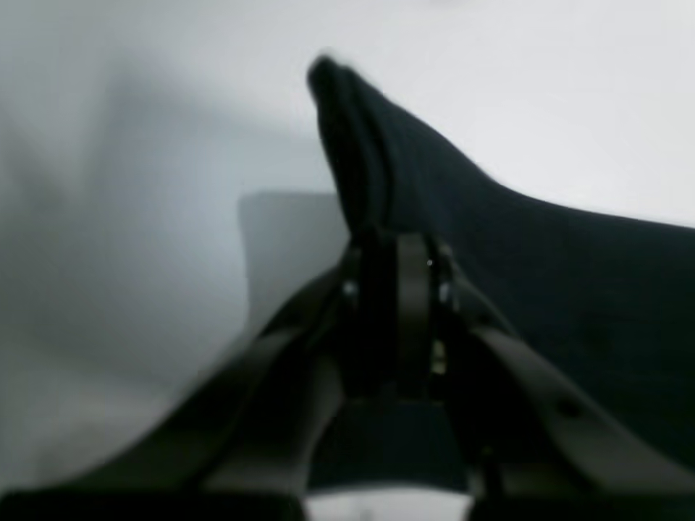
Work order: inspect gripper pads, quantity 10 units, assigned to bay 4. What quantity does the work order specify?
10 units
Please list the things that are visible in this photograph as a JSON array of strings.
["dark cloth", "black gripper", "pale surface", "shadow"]
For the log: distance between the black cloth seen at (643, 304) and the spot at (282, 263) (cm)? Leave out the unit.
19.3
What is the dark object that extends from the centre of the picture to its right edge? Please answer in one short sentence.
It is a piece of dark cloth.
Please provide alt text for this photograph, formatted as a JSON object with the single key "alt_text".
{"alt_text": "A gripper positioned over dark fabric on a pale surface, viewed from close range."}
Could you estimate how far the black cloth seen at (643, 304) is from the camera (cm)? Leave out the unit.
19.1
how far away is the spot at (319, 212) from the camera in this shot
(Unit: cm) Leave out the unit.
21.7
